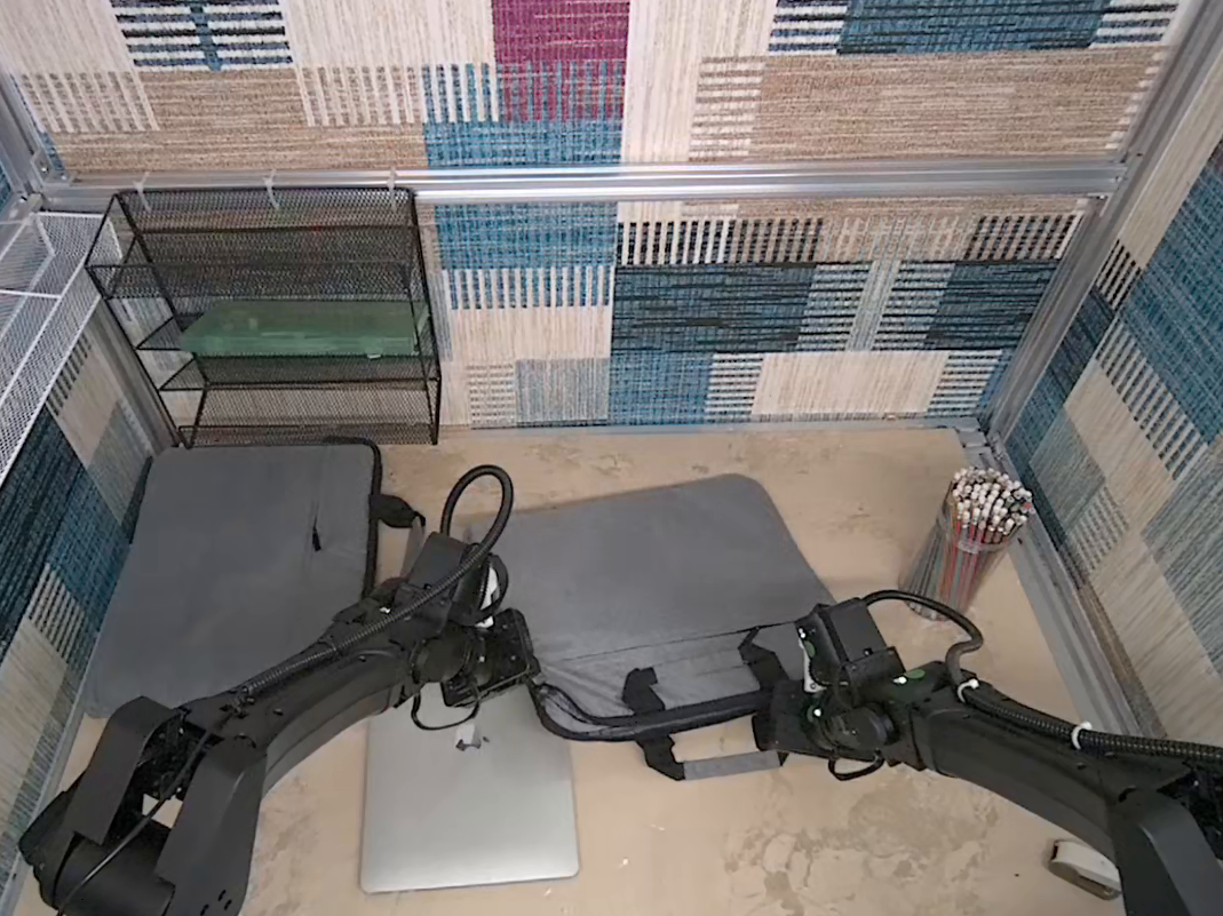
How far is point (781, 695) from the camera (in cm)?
83.7
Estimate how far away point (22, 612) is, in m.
0.932
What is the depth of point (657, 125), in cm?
93.0
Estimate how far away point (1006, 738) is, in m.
0.570
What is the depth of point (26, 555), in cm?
94.4
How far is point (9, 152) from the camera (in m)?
0.904
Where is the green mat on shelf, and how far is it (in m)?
(221, 326), 1.007 m
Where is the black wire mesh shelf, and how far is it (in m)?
(260, 319), 0.997 m
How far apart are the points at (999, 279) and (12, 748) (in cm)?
127.3
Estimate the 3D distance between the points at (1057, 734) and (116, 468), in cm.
109.5
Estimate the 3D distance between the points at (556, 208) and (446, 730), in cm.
60.4
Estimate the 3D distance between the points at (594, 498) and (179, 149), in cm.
62.8
